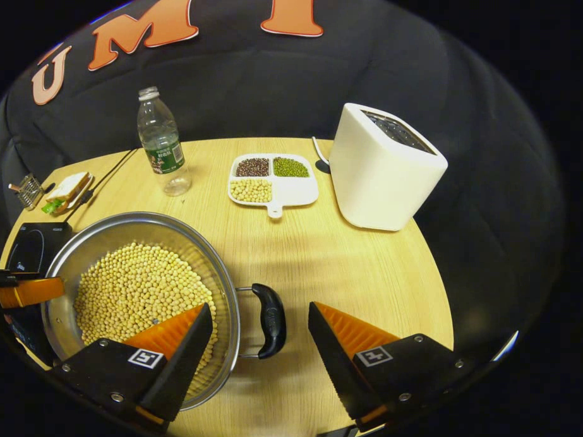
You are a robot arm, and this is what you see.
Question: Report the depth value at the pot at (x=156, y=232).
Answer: 0.204 meters.

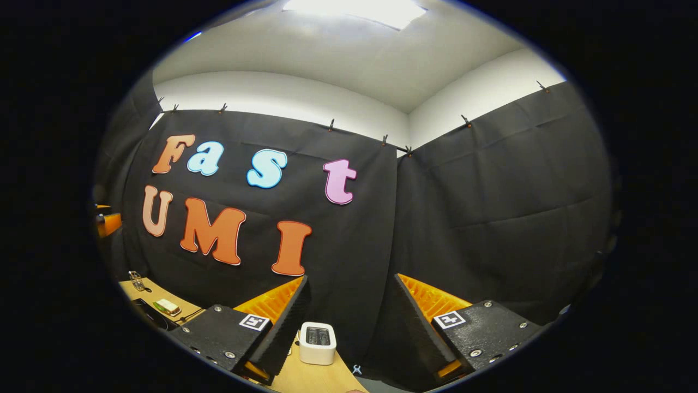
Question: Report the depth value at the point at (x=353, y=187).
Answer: 0.999 meters.

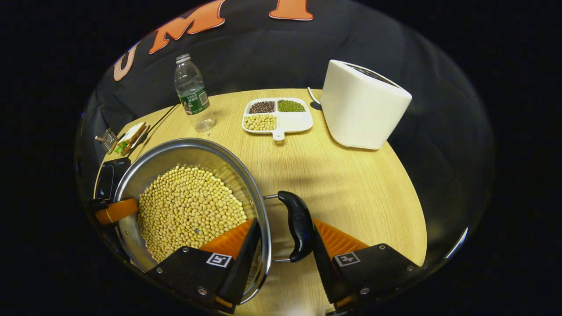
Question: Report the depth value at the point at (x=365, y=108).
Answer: 0.173 meters.

